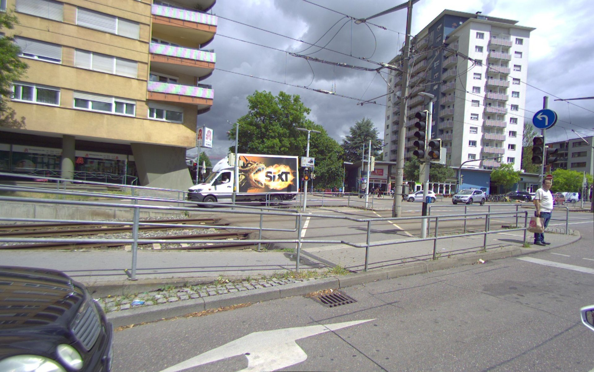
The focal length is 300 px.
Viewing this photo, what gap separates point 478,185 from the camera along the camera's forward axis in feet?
204

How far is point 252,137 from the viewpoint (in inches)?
1210

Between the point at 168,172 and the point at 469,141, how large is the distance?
2492 inches

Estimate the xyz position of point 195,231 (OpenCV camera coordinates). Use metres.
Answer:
(-3.15, 1.26, 9.24)

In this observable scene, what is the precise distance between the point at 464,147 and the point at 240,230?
68.1 metres

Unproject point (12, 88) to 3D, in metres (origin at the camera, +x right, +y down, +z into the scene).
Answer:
(-18.91, -6.31, 20.08)

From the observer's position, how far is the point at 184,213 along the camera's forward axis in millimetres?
13095

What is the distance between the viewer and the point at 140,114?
23058 millimetres

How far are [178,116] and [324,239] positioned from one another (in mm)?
21556

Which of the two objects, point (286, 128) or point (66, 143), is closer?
point (66, 143)

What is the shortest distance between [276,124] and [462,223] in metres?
21.9

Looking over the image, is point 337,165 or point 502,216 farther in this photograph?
point 337,165

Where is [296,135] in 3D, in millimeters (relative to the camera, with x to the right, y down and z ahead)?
(-311, -5305, 31880)

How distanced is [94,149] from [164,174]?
606 centimetres

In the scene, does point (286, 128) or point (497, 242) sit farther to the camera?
point (286, 128)

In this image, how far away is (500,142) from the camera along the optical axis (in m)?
66.6

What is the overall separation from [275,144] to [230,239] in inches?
857

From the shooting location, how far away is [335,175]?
200ft

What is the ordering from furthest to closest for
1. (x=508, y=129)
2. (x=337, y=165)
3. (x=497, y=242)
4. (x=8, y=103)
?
(x=508, y=129), (x=337, y=165), (x=8, y=103), (x=497, y=242)

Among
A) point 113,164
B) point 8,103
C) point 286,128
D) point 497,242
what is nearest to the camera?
point 497,242

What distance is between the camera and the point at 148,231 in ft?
29.0

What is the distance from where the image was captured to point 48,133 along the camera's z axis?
2288 centimetres

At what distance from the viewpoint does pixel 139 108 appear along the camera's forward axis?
2308 cm
